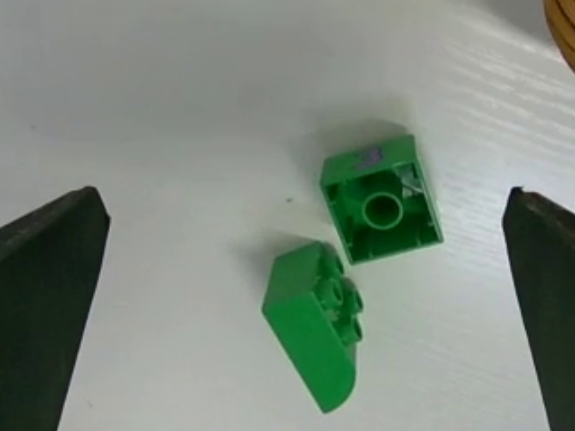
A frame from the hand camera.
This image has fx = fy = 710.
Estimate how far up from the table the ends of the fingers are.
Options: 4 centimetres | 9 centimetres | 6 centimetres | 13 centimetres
9 centimetres

